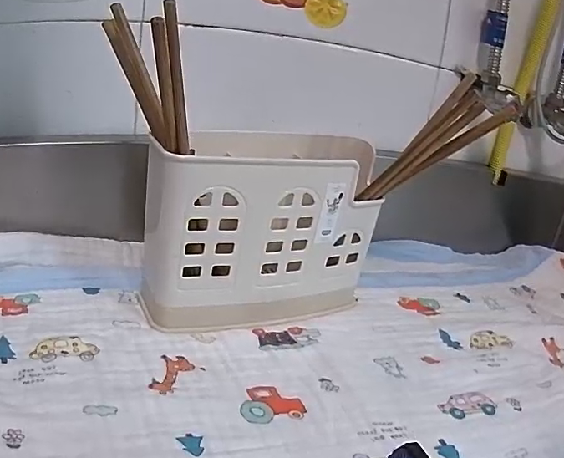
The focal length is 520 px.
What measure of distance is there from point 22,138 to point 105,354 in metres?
0.22

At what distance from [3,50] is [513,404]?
526 mm

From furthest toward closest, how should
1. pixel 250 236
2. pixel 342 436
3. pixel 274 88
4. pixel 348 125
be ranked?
pixel 348 125 → pixel 274 88 → pixel 250 236 → pixel 342 436

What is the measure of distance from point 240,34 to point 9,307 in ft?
1.05

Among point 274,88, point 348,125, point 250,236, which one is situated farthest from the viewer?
point 348,125

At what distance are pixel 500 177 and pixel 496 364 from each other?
0.29 meters

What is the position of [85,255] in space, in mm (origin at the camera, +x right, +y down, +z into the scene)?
(-175, 22, 439)

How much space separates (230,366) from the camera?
0.36 metres

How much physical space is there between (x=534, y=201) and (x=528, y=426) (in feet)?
1.34

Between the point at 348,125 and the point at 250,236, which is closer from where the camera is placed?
the point at 250,236

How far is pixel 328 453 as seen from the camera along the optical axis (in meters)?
0.30

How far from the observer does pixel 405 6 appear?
514mm

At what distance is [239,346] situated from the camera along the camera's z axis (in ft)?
1.26

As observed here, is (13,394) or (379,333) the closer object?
(13,394)

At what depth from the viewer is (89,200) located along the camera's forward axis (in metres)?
0.45

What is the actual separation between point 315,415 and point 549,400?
22.9 cm

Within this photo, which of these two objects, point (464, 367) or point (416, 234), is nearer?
point (464, 367)

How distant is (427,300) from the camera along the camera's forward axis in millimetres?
512

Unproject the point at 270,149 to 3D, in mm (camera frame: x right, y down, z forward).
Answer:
(-8, -66, 422)

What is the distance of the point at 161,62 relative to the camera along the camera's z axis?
282 millimetres

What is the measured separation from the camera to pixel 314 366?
0.38 metres

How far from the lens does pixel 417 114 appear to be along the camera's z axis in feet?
1.89

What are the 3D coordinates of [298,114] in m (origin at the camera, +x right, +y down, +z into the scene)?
(0.020, -0.118, 0.523)
